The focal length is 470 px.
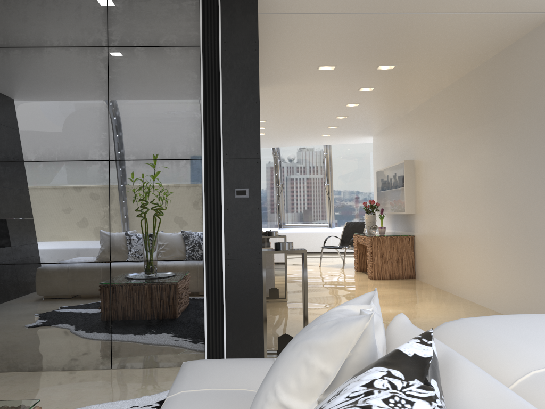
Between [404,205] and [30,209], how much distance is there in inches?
241

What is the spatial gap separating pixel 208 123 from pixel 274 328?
168 centimetres

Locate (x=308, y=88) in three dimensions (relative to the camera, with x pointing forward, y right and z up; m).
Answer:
(6.60, 0.51, 1.62)

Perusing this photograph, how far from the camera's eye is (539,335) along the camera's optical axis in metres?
1.15

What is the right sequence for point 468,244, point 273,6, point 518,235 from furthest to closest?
point 468,244
point 518,235
point 273,6

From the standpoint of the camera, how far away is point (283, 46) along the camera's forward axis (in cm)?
491

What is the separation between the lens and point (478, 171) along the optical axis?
5751 millimetres

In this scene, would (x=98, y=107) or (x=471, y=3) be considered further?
(x=471, y=3)

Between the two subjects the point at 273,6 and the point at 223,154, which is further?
the point at 273,6

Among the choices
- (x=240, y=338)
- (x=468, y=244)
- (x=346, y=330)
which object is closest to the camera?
(x=346, y=330)

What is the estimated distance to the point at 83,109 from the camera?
11.9 feet

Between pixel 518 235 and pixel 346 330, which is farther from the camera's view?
pixel 518 235

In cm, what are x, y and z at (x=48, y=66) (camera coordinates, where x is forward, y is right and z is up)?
(361, -172, 105)

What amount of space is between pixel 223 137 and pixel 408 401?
3.12 m

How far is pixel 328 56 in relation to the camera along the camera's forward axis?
527 cm

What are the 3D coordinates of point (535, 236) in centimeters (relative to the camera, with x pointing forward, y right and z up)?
(460, 257, -31)

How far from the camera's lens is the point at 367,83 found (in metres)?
6.38

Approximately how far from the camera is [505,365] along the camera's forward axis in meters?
1.03

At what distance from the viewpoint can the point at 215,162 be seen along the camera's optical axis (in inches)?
144

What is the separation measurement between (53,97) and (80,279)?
4.61ft

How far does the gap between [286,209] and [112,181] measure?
10.5m

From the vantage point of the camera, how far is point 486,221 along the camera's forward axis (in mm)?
5588

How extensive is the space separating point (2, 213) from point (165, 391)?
1839 millimetres
